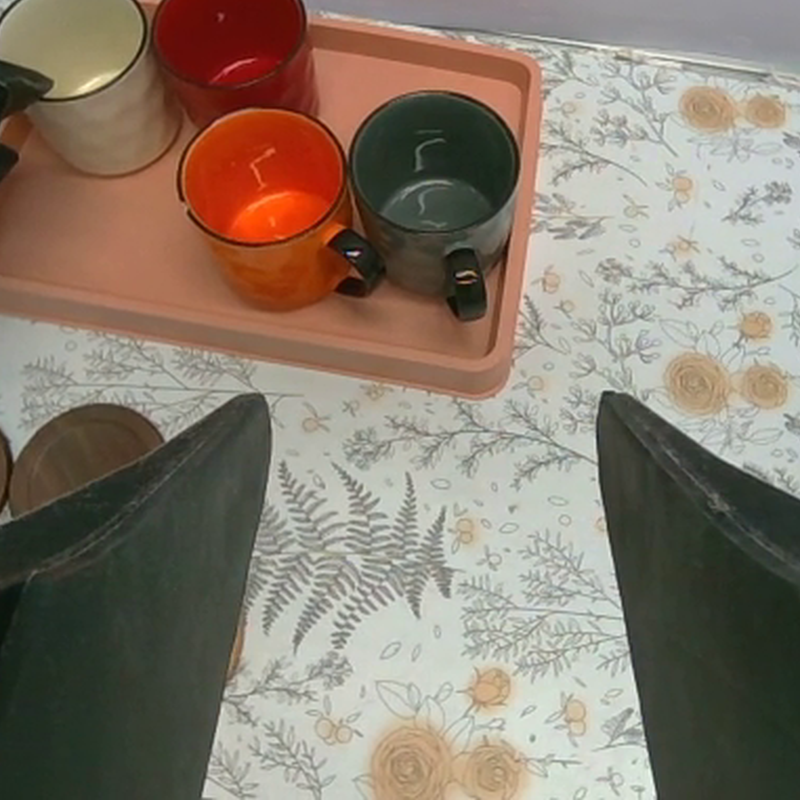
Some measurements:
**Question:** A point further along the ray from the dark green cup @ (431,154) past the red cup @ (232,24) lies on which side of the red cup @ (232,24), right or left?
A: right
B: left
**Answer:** B

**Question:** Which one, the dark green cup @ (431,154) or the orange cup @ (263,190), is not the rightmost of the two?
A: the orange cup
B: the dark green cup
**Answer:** A

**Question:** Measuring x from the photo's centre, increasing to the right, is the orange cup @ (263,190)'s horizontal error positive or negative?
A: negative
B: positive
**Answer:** A

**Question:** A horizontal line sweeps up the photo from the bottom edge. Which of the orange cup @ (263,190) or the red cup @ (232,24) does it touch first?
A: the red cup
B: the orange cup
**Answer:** B

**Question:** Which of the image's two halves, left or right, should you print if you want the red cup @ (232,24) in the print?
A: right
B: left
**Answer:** B

